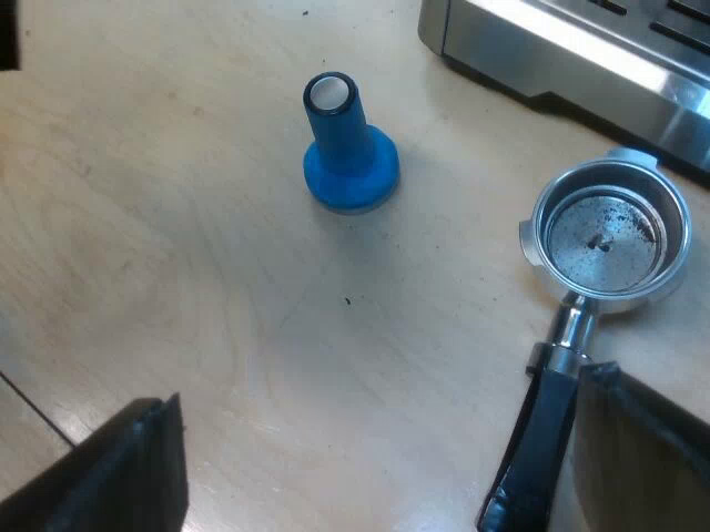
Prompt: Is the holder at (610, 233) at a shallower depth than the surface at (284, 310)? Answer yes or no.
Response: yes

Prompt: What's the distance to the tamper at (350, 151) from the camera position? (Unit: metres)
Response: roughly 0.326 metres

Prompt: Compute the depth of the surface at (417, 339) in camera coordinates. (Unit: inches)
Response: roughly 12.9 inches

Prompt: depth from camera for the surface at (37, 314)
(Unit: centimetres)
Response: roughly 35.9 centimetres

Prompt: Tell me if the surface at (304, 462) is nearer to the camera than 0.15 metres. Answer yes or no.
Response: no

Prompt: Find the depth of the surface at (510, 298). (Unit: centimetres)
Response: roughly 32.9 centimetres

